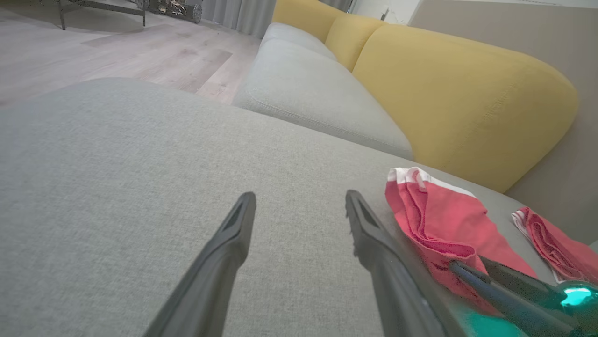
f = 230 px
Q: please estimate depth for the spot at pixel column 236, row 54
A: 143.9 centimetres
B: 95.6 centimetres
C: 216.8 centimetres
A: C
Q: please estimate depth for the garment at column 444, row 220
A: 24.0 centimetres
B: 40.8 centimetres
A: A
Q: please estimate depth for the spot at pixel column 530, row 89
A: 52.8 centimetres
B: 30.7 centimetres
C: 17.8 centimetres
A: A
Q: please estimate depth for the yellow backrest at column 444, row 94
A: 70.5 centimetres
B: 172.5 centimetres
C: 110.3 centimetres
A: A
